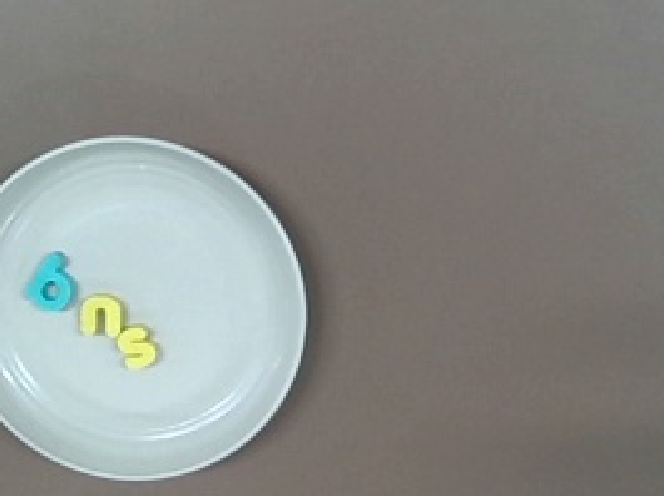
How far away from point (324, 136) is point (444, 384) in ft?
0.532

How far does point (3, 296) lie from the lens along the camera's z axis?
21.81 inches

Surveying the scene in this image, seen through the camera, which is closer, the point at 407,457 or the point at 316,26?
the point at 316,26

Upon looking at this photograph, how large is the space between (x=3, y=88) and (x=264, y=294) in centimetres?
18.7

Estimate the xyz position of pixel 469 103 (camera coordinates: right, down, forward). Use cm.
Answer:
(7.7, -8.0, 54.8)

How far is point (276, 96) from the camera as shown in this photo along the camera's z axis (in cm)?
54.6

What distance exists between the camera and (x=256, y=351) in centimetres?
56.1

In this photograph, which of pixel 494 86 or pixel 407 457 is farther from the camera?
pixel 407 457

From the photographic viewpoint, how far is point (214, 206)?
0.548m

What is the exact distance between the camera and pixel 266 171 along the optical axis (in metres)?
0.553

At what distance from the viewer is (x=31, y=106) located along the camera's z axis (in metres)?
0.545

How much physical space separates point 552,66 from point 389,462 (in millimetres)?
249

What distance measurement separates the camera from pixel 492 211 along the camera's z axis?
558mm

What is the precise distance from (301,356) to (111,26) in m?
0.217

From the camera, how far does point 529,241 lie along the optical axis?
56.1 centimetres

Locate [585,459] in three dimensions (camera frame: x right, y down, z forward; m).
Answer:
(0.153, 0.128, 0.584)

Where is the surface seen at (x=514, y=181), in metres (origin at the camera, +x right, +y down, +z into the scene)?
(0.104, -0.037, 0.555)

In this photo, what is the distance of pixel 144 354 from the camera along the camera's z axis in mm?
559

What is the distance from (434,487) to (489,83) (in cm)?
24.1

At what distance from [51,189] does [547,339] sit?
0.980 feet
